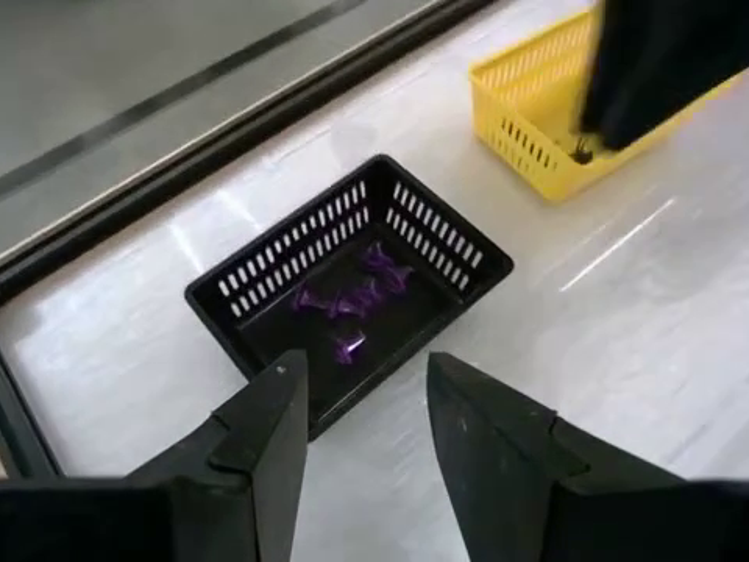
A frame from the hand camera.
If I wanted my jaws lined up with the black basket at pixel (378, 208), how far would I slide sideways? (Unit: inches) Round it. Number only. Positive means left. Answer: -1
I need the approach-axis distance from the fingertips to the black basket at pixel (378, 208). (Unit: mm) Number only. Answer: 249
